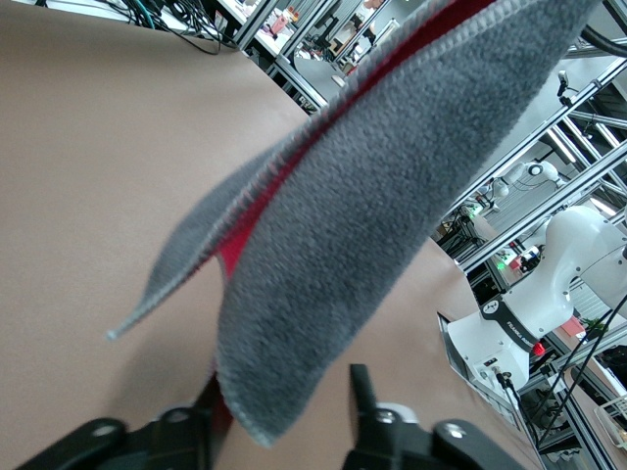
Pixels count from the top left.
What left-right and up-down translation of the end effector aligns it with the towel at (x=314, y=227), leaving depth alone in centimetres? No need to be exact. Right 1 centimetre, up 7 centimetres.
